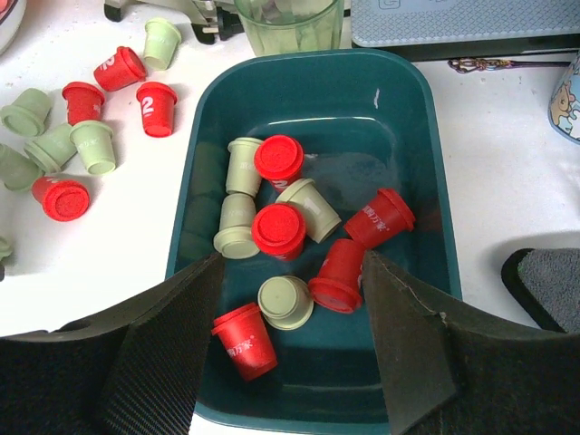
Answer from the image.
1. How far does the basket seen at (340, 109) lie from the point of view of this shot?
approximately 30.1 cm
2. In three-dimensional space, how far apart are the basket seen at (340, 109) and the surface at (66, 46)?
approximately 34.1 cm
3. Judging from the image, how far is the surface at (372, 376) from the surface at (227, 153)?
approximately 19.9 cm
4. Report the depth value at the surface at (447, 275).
approximately 19.0 cm
5. Guess how far the surface at (203, 129) is from the lens.
approximately 25.8 cm
6. distance from camera to the surface at (178, 126)?
approximately 33.7 cm
7. depth of the surface at (66, 46)
approximately 41.1 cm
8. Camera-to-surface at (526, 211) range?
approximately 26.0 cm
